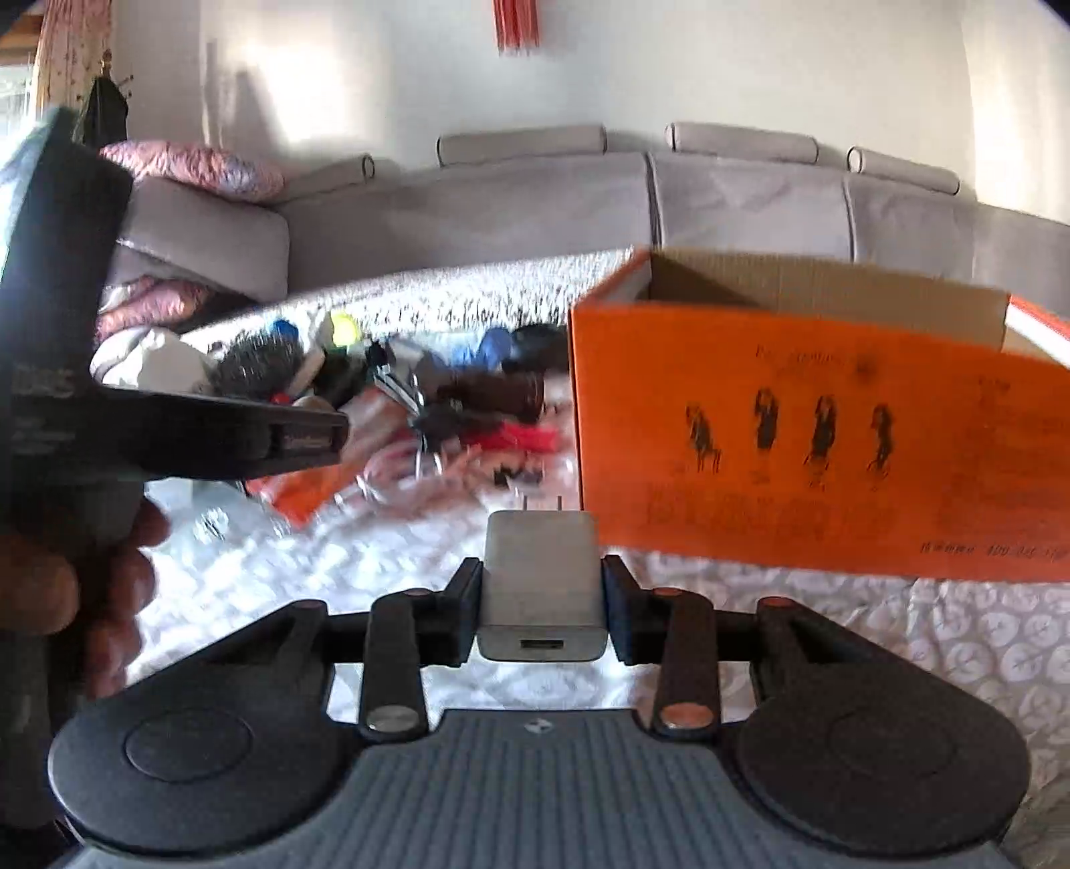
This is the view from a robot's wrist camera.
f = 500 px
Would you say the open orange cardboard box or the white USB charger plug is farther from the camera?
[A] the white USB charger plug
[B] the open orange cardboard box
[B] the open orange cardboard box
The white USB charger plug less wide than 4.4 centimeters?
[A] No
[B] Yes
[B] Yes
